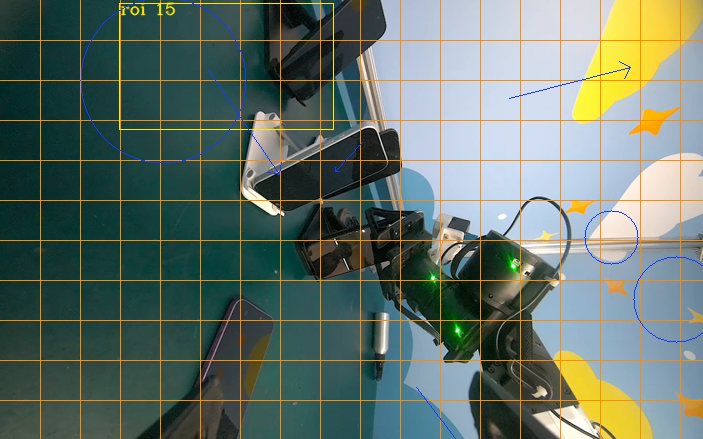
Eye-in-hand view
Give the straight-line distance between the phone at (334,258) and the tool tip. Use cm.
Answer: 28.5cm
